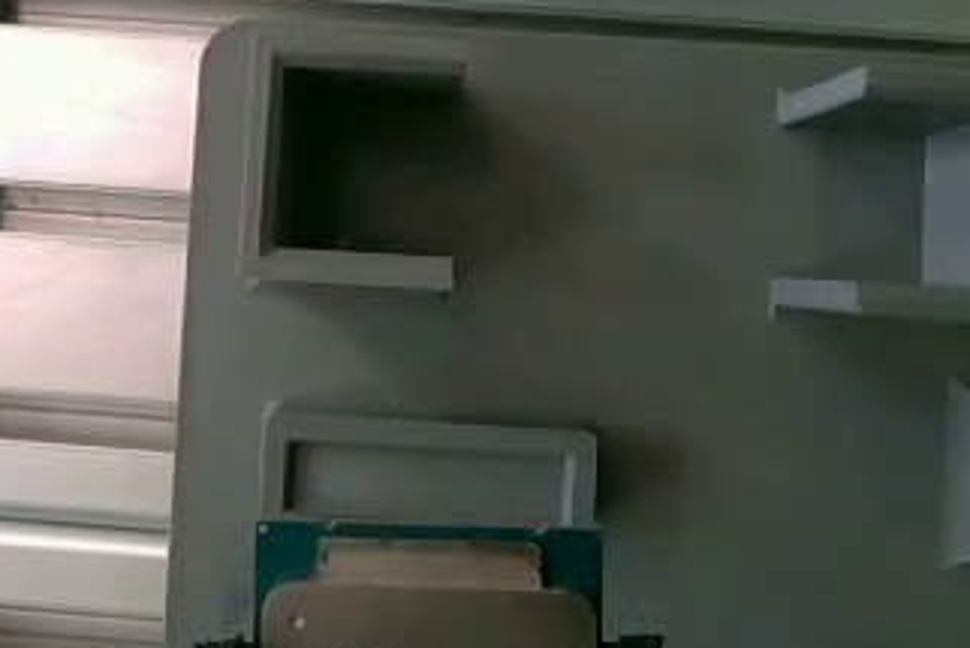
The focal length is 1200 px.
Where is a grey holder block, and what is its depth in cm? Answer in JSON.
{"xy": [953, 191], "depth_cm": 20.8}
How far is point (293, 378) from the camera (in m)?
0.220
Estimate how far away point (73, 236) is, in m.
0.231
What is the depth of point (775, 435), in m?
0.218
